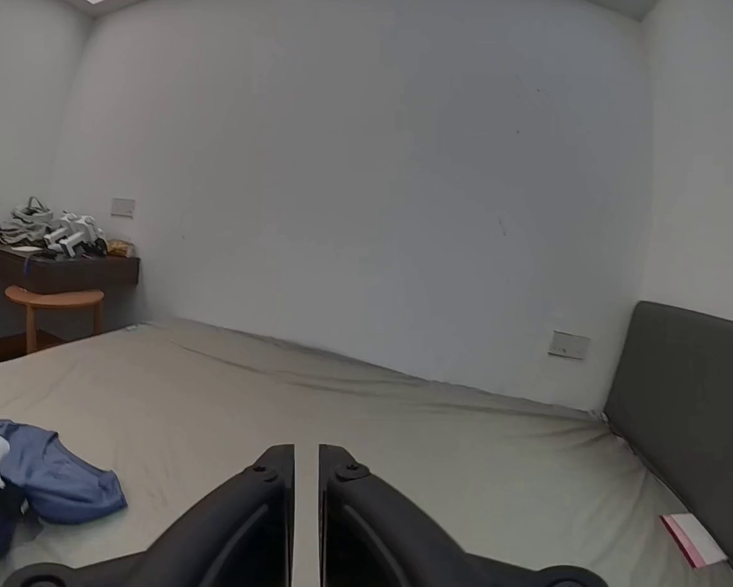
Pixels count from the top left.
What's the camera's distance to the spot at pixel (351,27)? 1.29 m
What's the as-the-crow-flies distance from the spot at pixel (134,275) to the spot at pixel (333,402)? 1.21 m
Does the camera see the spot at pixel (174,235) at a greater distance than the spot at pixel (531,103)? yes
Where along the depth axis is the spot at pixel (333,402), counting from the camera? 1.02 m
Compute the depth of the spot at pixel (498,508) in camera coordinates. 0.65 m
